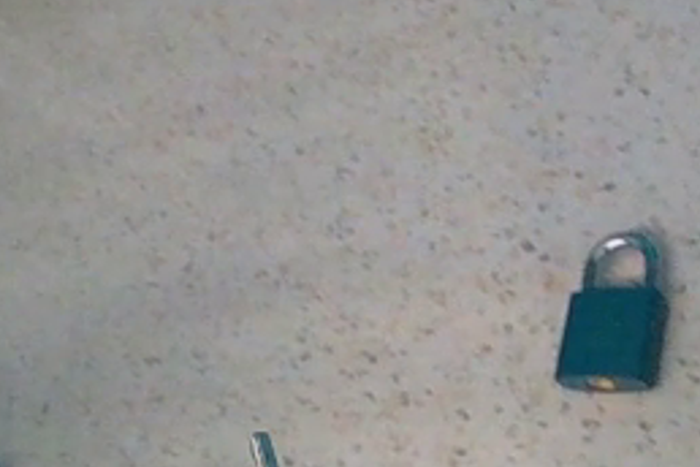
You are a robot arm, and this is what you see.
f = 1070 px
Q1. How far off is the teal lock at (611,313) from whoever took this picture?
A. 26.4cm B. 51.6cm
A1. A

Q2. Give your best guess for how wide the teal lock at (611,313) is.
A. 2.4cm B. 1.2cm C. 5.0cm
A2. A

